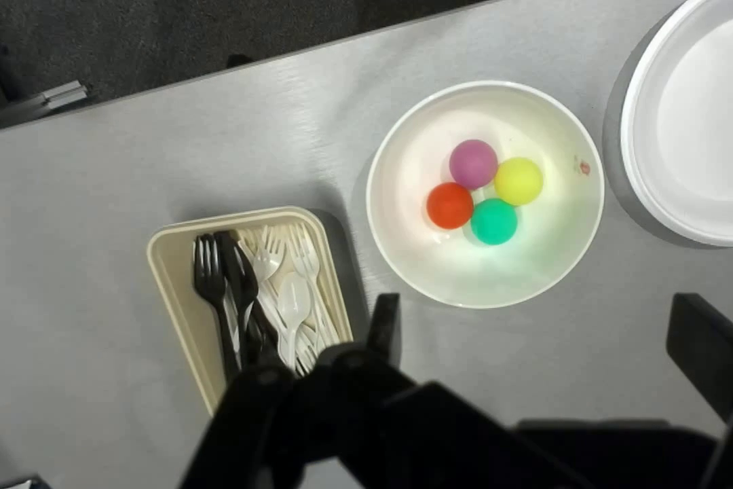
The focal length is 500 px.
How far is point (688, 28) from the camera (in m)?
0.388
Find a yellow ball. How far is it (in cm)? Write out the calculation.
Pixel: (519, 181)
Edges: (493, 182), (543, 182)
Apparent span = 543 - 493 = 50 px
Real span ≈ 4.0 cm
Distance from the camera = focal length · real span / apparent span = 500 · 4.0 / 50 = 40.0 cm
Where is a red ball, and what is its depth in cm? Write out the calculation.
Pixel: (450, 205)
Edges: (430, 193), (469, 219)
Apparent span = √((469 - 430)² + (219 - 193)²) = 47 px
Real span ≈ 4.1 cm
Distance from the camera = focal length · real span / apparent span = 500 · 4.1 / 47 = 43.6 cm
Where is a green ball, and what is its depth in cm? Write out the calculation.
Pixel: (495, 222)
Edges: (470, 222), (518, 222)
Apparent span = 518 - 470 = 48 px
Real span ≈ 4.1 cm
Distance from the camera = focal length · real span / apparent span = 500 · 4.1 / 48 = 42.7 cm
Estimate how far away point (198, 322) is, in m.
0.473
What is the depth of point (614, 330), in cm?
50.2
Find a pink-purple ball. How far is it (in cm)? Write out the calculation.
Pixel: (474, 165)
Edges: (462, 186), (484, 142)
Apparent span = √((484 - 462)² + (186 - 142)²) = 49 px
Real span ≈ 4.0 cm
Distance from the camera = focal length · real span / apparent span = 500 · 4.0 / 49 = 40.8 cm
